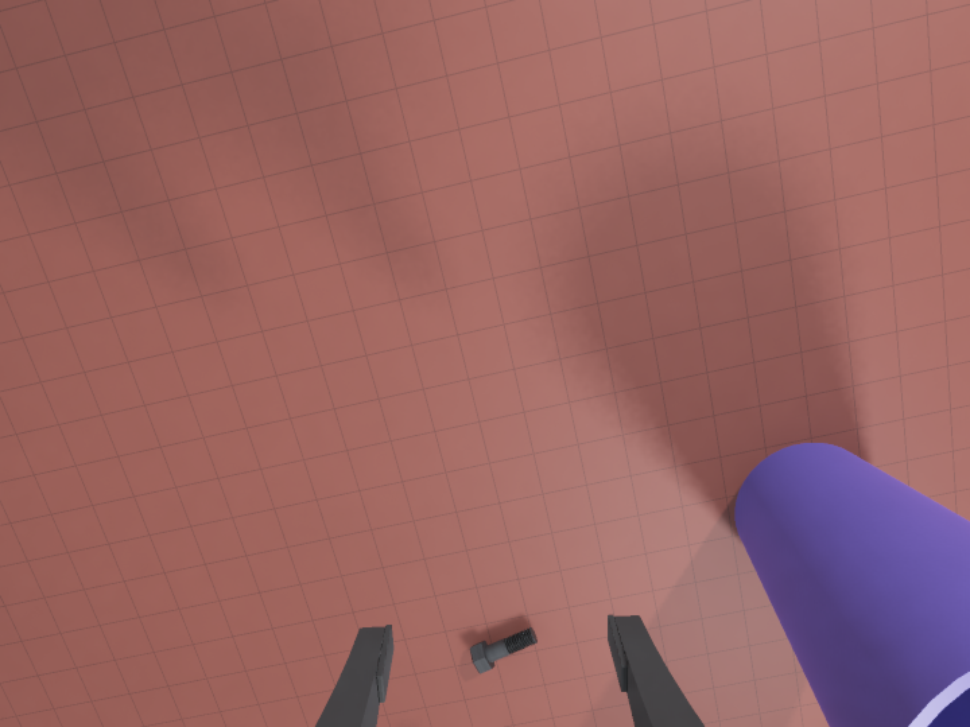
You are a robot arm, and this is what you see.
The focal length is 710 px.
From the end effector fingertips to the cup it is 3.3 inches.
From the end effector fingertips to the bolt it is 4.1 inches.
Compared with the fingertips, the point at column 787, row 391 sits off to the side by 3.8 inches right.
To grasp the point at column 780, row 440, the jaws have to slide right.
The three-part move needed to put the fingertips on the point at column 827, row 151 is 3.9 inches right, 3.9 inches up and 3.5 inches forward.
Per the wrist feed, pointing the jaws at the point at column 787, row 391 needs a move up.
